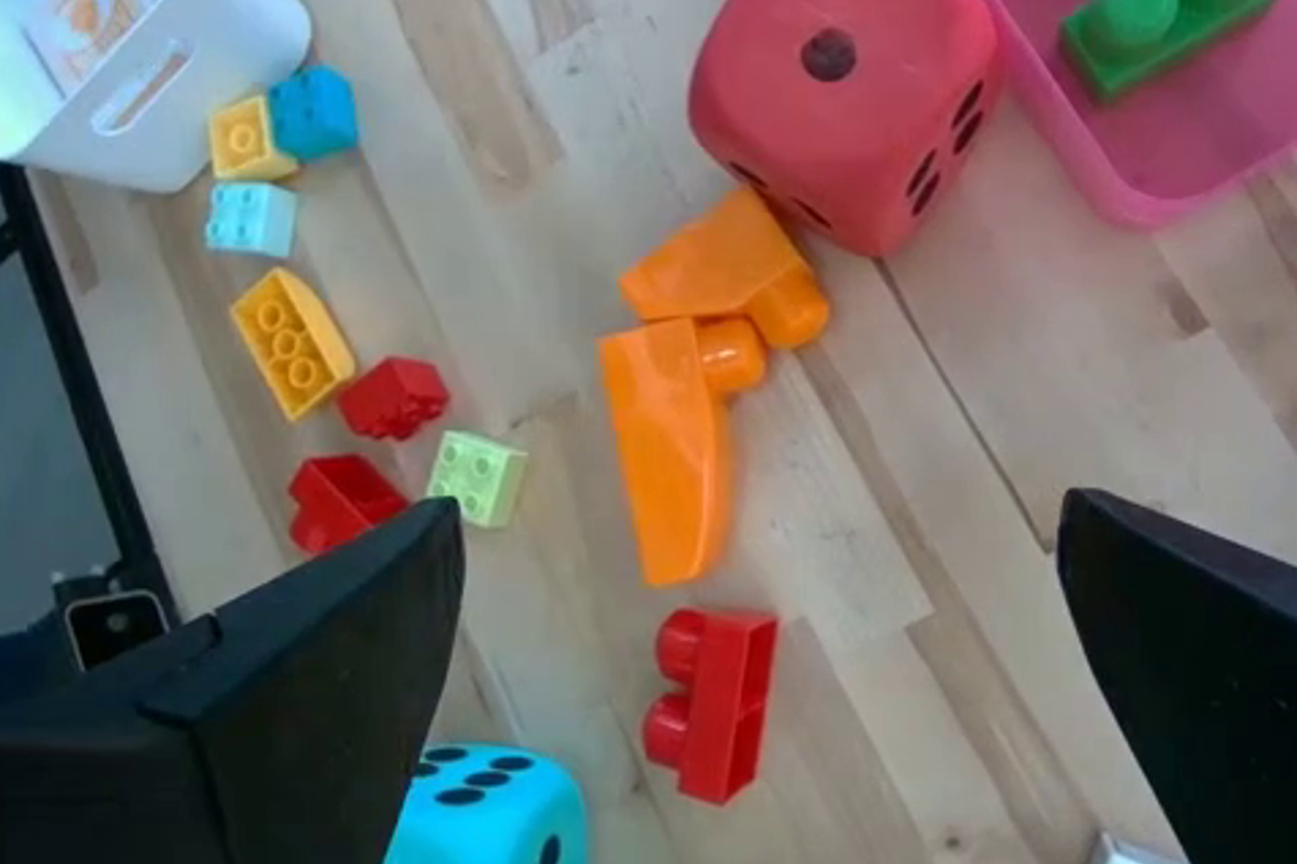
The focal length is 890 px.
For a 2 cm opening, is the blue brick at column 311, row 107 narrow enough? No
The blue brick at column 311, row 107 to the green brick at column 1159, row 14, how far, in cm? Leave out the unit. 34.4
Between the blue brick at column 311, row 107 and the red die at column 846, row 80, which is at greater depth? blue brick
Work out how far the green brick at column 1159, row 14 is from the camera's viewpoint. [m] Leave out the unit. 0.282
